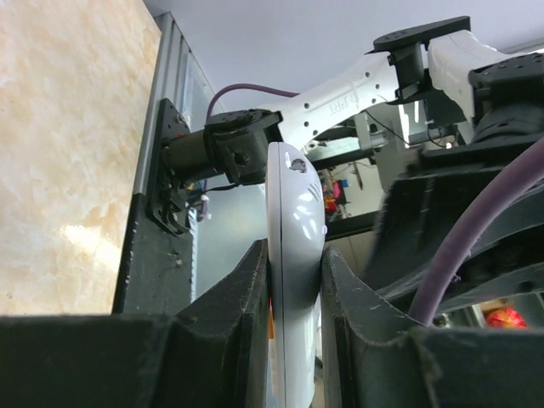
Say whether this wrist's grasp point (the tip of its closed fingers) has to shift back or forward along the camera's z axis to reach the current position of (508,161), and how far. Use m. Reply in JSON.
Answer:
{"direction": "forward", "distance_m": 0.025}

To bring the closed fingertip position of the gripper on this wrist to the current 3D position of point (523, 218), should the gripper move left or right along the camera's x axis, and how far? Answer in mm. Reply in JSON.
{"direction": "right", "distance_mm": 102}

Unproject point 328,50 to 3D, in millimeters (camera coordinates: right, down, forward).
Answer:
(113, -304, 720)

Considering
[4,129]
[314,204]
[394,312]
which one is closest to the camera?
[394,312]

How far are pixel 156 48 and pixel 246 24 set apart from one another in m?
0.192

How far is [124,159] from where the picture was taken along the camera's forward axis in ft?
1.316

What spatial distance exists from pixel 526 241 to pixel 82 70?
0.396 metres

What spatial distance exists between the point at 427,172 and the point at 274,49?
59.1 centimetres

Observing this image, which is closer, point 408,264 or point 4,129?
point 408,264

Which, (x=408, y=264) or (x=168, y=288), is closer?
(x=408, y=264)

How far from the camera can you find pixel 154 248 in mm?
405

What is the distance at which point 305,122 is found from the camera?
45.6 centimetres

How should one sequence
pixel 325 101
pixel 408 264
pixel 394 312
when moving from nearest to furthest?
1. pixel 394 312
2. pixel 408 264
3. pixel 325 101

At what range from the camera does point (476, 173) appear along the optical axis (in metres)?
0.173

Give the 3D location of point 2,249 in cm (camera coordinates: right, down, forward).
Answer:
(-17.0, 2.9, 24.1)

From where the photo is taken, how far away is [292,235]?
0.111 m

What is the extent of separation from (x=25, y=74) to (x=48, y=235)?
12.9 cm

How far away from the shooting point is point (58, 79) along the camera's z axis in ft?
1.085

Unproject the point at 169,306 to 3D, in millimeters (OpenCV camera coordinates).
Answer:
(-110, 110, 402)

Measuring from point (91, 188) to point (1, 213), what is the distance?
0.095 meters

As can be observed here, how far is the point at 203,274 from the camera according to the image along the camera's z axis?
50.8 cm

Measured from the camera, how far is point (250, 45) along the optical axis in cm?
70.1

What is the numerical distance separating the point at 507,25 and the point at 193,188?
69.1 cm

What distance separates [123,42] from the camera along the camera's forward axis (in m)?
0.460

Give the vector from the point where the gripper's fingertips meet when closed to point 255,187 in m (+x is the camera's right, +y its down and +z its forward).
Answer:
(-0.049, -0.060, 0.767)

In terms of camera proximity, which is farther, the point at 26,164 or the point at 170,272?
the point at 170,272

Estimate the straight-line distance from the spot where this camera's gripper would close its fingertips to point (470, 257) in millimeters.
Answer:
92
